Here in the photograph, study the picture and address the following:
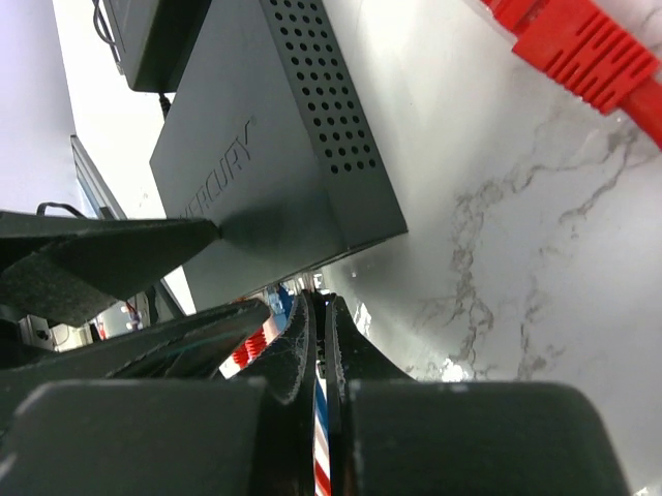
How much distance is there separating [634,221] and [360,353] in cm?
6.2

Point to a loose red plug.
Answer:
[579, 52]

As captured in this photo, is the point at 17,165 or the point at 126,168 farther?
the point at 17,165

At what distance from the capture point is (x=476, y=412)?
0.03m

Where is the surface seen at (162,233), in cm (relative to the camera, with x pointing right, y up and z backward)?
(-6.8, 0.7, -16.6)

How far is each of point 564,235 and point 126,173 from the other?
41.8cm

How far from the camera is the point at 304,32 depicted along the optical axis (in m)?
0.12

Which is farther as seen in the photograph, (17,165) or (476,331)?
(17,165)

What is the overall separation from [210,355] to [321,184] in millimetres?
79

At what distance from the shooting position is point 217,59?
0.15 metres

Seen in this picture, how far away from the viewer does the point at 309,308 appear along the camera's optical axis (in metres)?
0.13

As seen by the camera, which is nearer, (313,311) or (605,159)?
(605,159)

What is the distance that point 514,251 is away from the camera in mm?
100

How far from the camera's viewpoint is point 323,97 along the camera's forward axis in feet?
0.40

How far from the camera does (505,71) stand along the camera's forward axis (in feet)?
0.30

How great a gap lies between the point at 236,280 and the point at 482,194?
114 millimetres

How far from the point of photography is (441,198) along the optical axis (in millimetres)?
114

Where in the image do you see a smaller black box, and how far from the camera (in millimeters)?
(155,41), 173 millimeters

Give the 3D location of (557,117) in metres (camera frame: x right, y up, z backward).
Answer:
(0.049, 0.028, -0.086)
